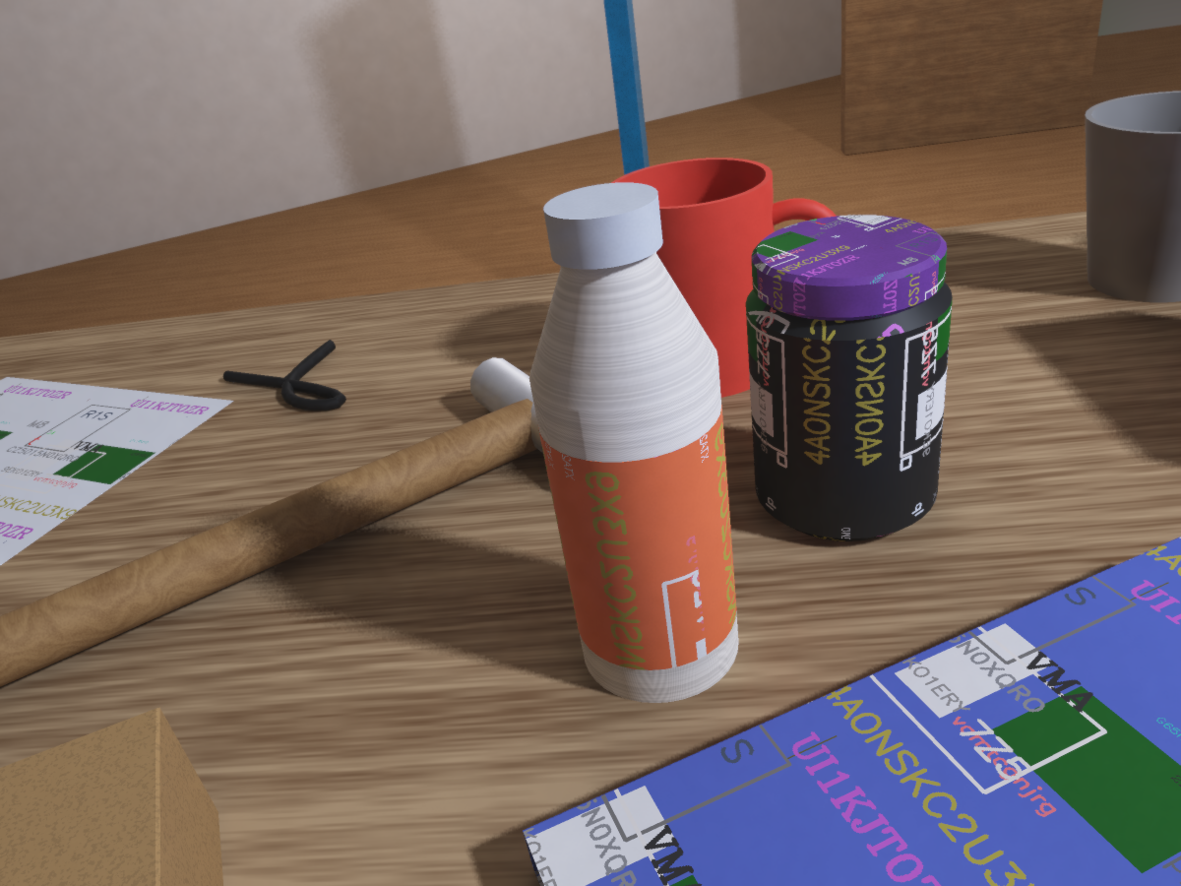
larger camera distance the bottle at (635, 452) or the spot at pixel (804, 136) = spot at pixel (804, 136)
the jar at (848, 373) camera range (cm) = 30.1
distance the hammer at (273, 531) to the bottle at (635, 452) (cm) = 19.7
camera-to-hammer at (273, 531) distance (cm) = 37.0
